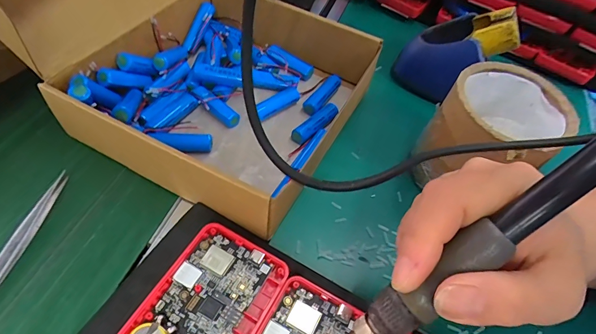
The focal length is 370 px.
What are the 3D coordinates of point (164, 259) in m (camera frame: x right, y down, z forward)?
(-0.084, 0.058, 0.234)

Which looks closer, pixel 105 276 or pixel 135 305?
pixel 135 305

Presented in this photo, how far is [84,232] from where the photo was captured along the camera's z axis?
0.252 meters

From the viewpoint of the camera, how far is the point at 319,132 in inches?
12.34

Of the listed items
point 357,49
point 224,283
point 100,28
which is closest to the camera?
point 224,283

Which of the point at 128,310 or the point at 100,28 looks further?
the point at 100,28

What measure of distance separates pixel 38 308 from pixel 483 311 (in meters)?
0.236

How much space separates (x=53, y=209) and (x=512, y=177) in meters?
0.280

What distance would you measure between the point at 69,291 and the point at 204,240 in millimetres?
86

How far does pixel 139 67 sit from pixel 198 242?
0.571 feet

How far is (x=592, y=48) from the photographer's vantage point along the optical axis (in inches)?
16.28

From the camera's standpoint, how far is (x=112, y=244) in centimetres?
24.8

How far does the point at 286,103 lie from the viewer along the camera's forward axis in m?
0.330

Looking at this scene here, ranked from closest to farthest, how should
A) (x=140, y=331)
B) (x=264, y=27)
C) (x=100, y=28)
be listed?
1. (x=140, y=331)
2. (x=100, y=28)
3. (x=264, y=27)

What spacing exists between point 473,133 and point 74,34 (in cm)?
29.7

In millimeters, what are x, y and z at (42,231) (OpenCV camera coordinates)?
(-171, 43, 248)

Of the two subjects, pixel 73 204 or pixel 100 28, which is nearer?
pixel 73 204

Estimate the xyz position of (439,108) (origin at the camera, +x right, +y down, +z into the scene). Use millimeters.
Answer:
(108, -45, 285)

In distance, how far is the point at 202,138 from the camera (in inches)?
11.48

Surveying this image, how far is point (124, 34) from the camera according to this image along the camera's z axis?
1.005 ft

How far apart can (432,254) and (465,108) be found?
0.469 feet

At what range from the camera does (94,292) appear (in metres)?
0.229

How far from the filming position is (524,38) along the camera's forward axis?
1.468 ft
